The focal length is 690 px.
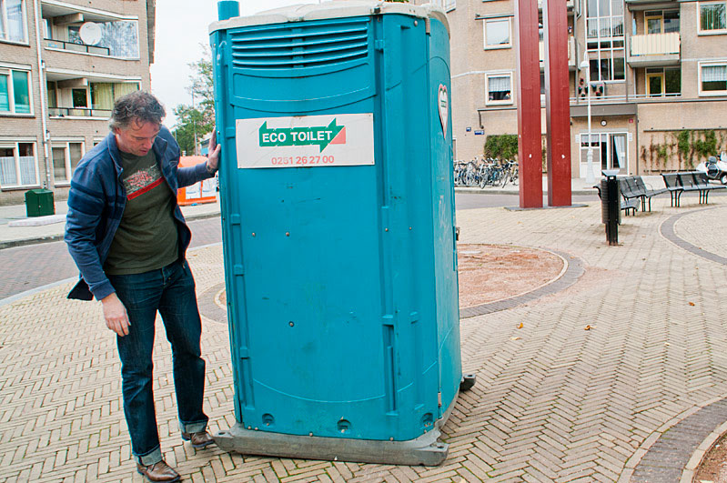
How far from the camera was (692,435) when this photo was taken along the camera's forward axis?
3.75m

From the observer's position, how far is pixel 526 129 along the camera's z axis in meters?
17.5

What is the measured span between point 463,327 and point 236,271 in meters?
3.19

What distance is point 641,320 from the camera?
20.4 feet

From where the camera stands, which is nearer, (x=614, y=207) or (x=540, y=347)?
(x=540, y=347)

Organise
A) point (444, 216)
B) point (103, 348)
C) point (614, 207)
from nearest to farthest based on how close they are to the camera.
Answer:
1. point (444, 216)
2. point (103, 348)
3. point (614, 207)

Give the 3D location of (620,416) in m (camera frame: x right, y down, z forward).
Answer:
(1.51, 1.03, 4.05)

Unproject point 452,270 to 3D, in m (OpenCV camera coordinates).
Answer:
(0.55, 0.18, 4.23)

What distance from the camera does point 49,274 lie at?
11.2 meters

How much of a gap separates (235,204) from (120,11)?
3902 cm

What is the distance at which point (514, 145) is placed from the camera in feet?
130

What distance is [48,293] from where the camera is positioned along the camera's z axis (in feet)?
30.3

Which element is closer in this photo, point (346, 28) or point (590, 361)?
point (346, 28)

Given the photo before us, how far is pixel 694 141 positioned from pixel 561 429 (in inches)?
1555

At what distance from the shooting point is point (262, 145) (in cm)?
353

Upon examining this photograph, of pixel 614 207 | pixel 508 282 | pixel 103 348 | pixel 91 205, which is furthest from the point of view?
pixel 614 207

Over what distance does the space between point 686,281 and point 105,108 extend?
36.4 m

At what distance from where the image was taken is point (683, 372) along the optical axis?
189 inches

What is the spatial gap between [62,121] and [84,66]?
3675 mm

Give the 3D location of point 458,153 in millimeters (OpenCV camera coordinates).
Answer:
(5746, -5360, 41938)

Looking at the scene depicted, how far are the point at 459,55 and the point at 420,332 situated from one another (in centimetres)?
4006

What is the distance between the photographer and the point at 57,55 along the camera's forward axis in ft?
115

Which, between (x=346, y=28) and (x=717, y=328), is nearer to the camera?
(x=346, y=28)
